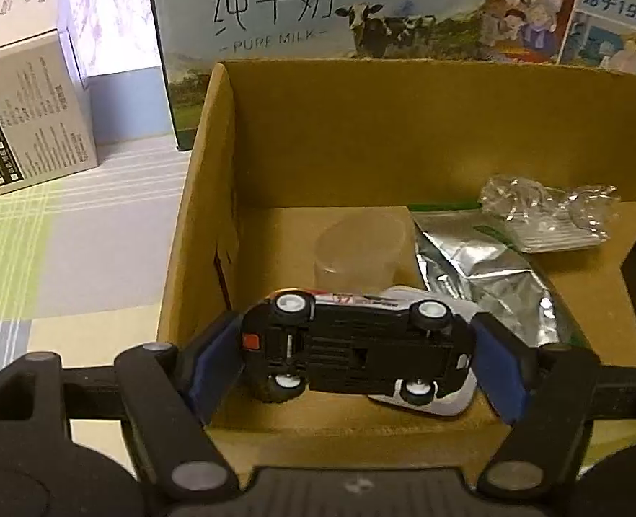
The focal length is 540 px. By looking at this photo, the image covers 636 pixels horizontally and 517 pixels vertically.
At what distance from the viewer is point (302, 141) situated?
0.336 m

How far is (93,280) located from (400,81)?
0.242 metres

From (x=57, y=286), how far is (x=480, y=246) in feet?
0.929

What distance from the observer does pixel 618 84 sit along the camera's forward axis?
0.296m

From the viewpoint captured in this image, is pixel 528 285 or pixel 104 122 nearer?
pixel 528 285

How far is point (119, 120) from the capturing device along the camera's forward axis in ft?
1.476

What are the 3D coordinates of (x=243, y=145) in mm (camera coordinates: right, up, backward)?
(-48, 71, -336)

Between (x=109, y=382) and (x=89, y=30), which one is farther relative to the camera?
(x=89, y=30)

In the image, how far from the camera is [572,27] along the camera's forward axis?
1.408 feet

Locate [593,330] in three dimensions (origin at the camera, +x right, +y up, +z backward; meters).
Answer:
(0.180, -0.052, -0.322)

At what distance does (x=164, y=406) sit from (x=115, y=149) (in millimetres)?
391

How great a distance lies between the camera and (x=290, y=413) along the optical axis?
0.294 m

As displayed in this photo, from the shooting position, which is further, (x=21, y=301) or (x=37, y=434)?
(x=21, y=301)

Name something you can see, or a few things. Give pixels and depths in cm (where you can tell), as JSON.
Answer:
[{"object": "open cardboard box", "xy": [446, 109], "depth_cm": 31.6}, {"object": "toy car", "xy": [356, 343], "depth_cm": 14.2}, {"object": "silver foil pouch", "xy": [482, 271], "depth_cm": 30.7}, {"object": "crinkled clear wrapper", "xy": [547, 199]}, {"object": "clear plastic cup", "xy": [363, 242]}]

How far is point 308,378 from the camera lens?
148 millimetres

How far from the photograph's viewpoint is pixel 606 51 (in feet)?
1.421

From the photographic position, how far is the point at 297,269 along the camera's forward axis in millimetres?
356

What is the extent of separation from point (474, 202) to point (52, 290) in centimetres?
30.9
